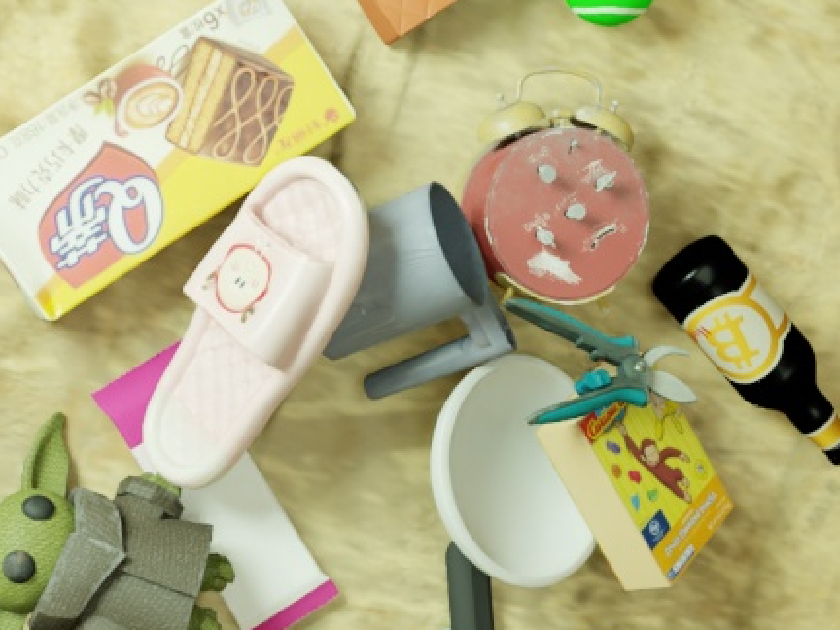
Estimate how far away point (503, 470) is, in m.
1.135
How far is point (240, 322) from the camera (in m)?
1.038
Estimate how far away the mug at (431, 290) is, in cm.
111.5
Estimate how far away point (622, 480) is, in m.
1.151
